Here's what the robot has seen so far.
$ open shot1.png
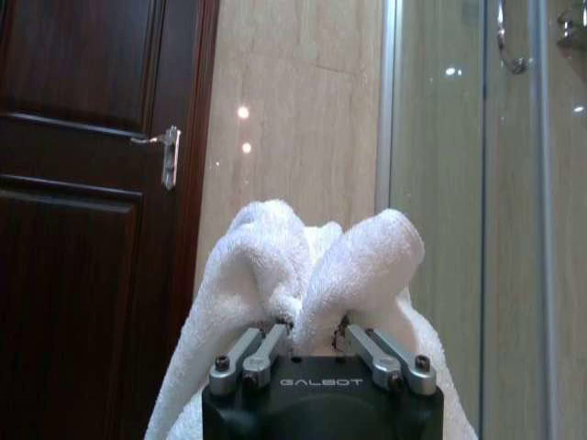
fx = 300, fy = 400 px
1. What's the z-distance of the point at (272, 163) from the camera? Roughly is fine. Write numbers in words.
eighty-nine centimetres
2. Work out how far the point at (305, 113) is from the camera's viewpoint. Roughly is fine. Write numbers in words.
ninety-three centimetres
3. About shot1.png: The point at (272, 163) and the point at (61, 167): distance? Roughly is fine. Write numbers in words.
sixty-four centimetres
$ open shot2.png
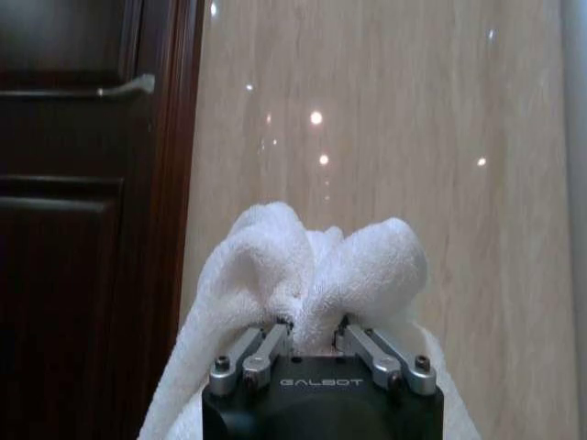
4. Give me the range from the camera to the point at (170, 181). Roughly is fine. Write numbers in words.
thirty-seven centimetres
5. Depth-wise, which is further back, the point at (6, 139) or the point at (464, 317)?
the point at (6, 139)
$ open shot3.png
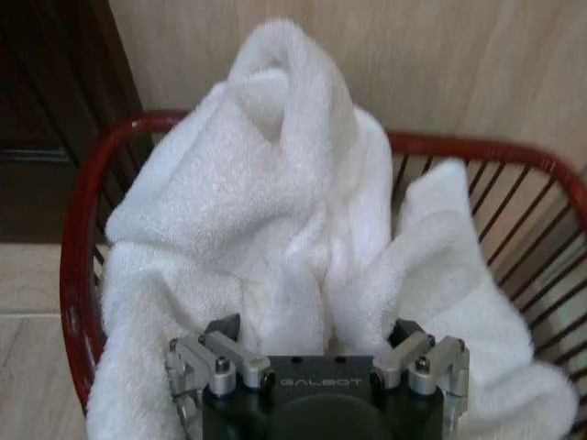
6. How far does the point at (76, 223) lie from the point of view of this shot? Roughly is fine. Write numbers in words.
twenty-two centimetres
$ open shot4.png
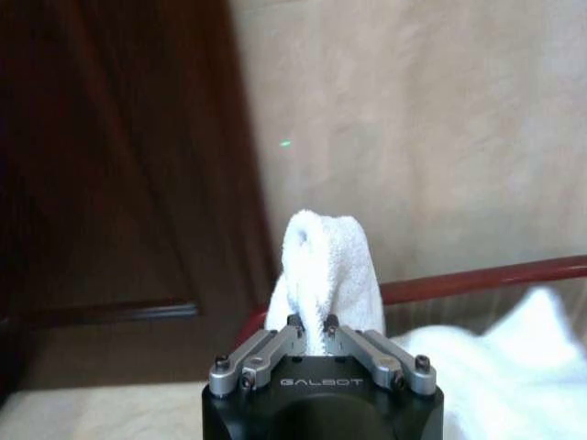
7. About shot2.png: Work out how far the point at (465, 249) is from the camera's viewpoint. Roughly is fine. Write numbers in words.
thirty-four centimetres
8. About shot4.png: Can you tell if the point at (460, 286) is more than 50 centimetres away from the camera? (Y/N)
N
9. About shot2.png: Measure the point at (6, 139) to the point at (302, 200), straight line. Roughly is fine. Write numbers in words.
forty-nine centimetres
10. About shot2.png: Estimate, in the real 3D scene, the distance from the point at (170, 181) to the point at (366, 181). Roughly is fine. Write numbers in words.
twenty-four centimetres
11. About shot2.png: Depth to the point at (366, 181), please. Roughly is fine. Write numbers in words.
thirty-six centimetres
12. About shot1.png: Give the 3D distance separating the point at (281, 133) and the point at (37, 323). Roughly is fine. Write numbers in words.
eighty-two centimetres
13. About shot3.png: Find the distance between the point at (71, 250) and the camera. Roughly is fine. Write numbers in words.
twenty-one centimetres
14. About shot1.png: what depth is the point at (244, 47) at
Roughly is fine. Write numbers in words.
ninety-one centimetres
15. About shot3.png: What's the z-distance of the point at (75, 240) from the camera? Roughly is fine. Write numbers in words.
twenty-one centimetres
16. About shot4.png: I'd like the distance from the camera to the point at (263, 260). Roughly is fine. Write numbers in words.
thirty-eight centimetres
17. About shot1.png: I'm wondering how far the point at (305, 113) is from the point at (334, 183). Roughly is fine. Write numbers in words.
nineteen centimetres
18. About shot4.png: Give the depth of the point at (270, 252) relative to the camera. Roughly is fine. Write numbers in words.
thirty-seven centimetres
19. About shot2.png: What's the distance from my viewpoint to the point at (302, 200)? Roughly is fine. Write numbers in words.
thirty-seven centimetres
